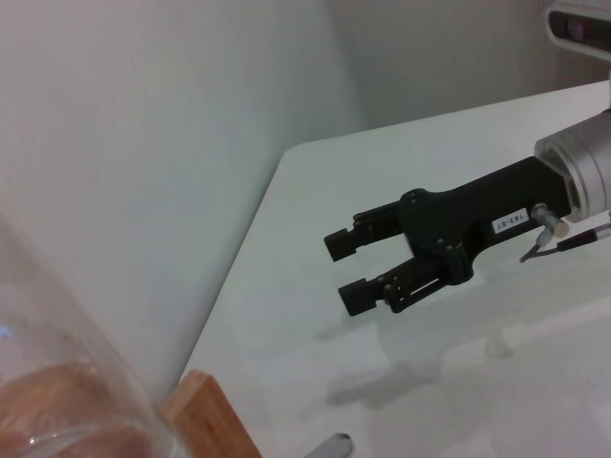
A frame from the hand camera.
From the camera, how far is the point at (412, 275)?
~30.3 centimeters
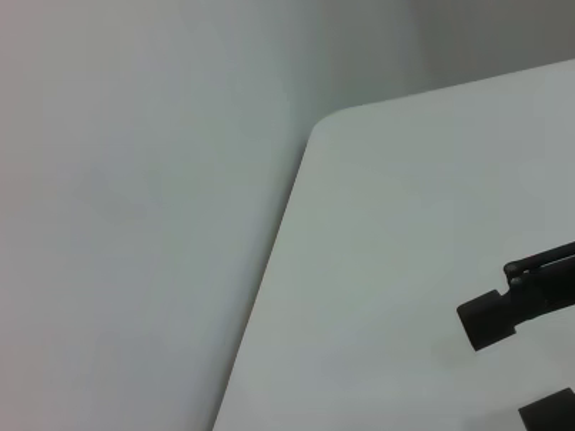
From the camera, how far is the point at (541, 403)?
~24.6 centimeters
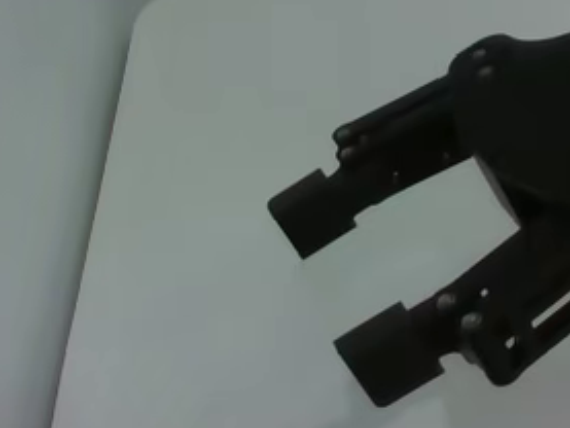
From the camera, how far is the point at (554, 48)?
~27.6 centimeters
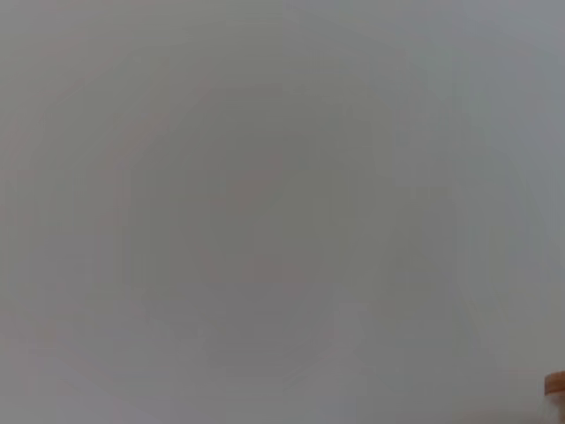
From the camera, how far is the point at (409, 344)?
~45.4 centimeters
